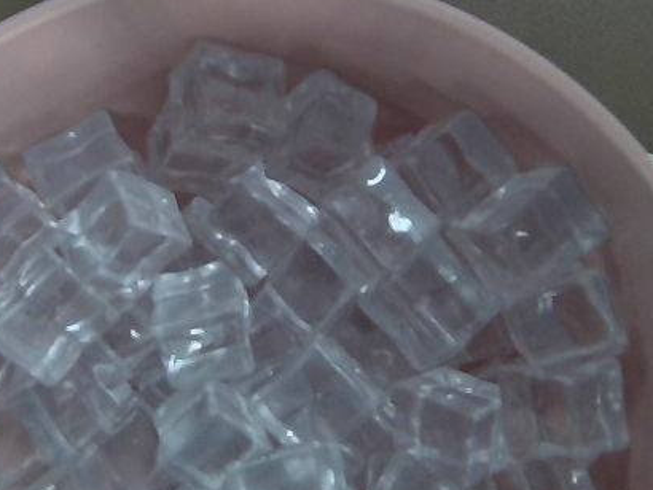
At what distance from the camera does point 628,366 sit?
17.4 centimetres

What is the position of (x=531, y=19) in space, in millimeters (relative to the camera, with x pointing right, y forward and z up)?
(66, 238, 73)

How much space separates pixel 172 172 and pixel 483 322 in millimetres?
82

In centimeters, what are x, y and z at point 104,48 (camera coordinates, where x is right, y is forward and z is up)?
(-4.9, 15.8, 4.3)

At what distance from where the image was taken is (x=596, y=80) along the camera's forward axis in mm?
239

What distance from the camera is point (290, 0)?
0.482 feet

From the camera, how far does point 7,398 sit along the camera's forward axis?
0.186 metres

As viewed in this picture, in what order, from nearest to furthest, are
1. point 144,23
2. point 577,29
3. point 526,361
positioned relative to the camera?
1. point 144,23
2. point 526,361
3. point 577,29

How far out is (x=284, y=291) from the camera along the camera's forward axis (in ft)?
0.597

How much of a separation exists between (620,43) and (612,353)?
11.7cm

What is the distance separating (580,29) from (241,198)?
133mm

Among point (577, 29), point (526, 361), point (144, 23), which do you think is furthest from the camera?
point (577, 29)

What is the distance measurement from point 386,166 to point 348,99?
0.066ft

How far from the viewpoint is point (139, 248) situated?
176mm

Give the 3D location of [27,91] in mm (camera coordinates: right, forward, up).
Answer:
(-67, 160, 34)

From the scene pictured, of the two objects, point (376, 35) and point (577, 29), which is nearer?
point (376, 35)

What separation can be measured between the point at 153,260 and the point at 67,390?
0.132ft

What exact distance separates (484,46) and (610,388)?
86mm

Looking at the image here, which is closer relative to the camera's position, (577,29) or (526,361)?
(526,361)

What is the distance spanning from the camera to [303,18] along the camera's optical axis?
153 mm

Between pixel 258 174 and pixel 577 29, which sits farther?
pixel 577 29

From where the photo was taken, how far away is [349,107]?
18.1 centimetres

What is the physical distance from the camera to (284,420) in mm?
180
